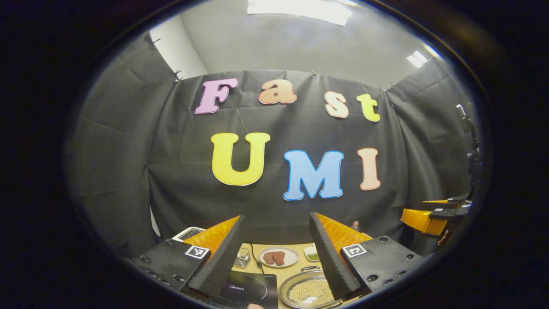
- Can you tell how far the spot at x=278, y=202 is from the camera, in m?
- Around 0.759 m.
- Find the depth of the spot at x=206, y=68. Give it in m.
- Roughly 1.674 m.
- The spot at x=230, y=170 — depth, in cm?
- 76.4 cm.
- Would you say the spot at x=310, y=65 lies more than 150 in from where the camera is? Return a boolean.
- false
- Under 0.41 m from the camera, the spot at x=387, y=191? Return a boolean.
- false
